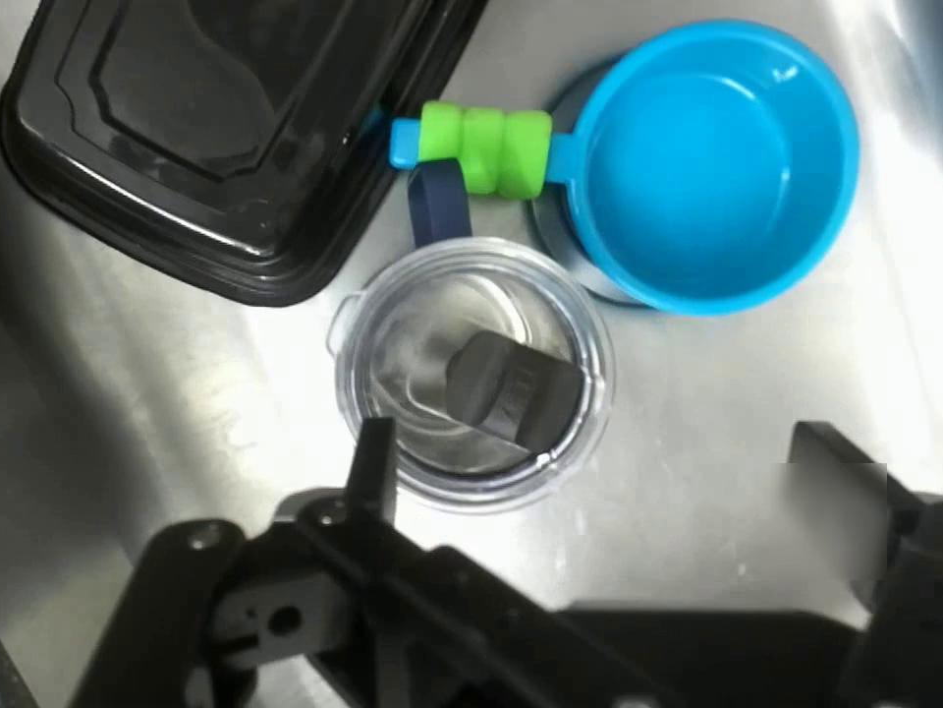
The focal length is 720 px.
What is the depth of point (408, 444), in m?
0.23
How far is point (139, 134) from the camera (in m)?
0.25
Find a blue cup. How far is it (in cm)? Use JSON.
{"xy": [704, 163], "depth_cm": 33.2}
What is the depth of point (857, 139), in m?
0.30
